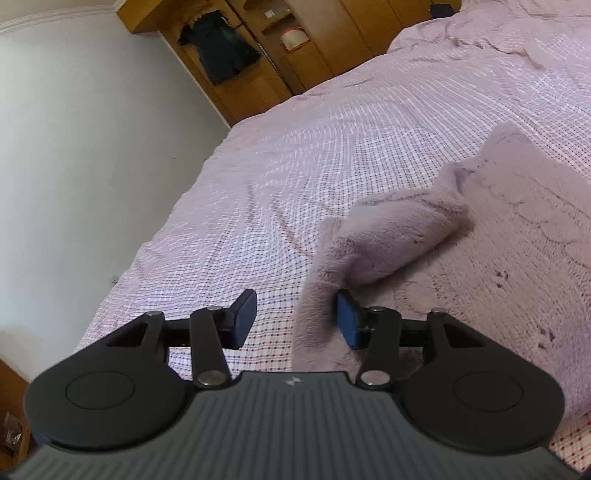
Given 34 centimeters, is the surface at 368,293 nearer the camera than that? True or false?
True.
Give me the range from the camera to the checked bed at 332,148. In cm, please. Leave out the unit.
46.7
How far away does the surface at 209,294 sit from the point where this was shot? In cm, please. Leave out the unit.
32.3
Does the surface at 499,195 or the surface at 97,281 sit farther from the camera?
surface at 97,281
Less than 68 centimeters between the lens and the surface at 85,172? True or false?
False.
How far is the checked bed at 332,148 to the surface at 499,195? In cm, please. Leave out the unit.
32.4
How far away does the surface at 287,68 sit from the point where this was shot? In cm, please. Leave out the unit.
281.8
